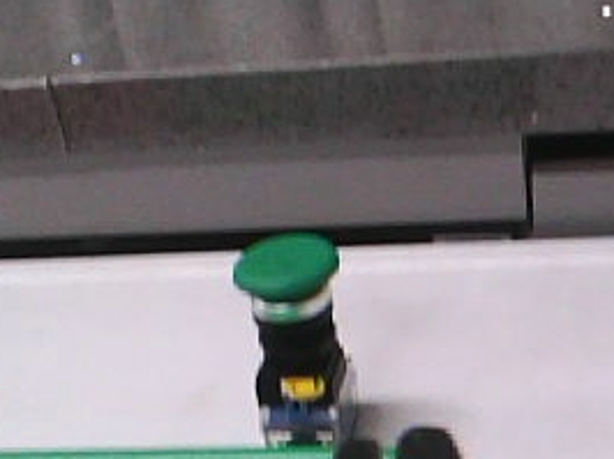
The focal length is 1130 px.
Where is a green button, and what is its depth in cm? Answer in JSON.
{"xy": [289, 266], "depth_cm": 39.9}
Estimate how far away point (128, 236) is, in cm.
59.9
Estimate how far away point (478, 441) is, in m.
0.42
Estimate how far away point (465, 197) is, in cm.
56.3
